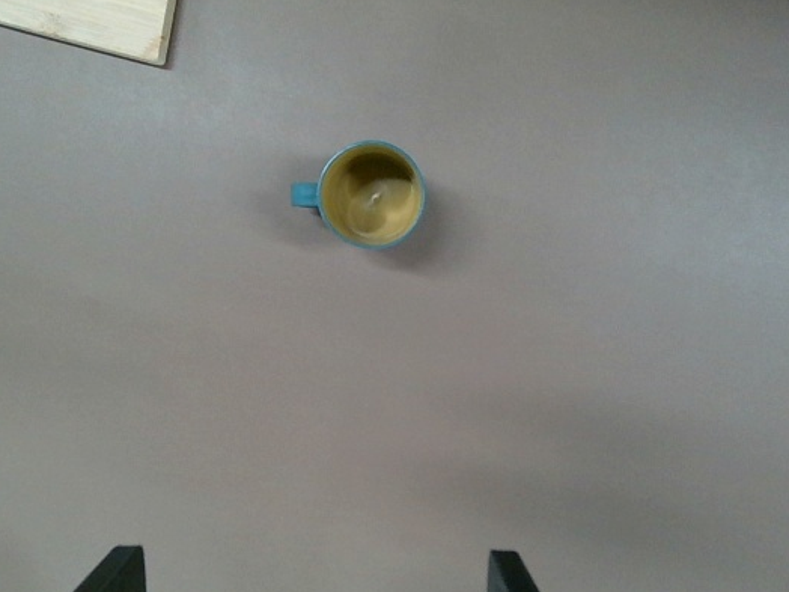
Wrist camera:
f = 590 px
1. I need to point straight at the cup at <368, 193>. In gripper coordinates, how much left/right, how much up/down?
right: 21 mm / up: 160 mm
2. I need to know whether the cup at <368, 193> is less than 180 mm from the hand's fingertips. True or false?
false
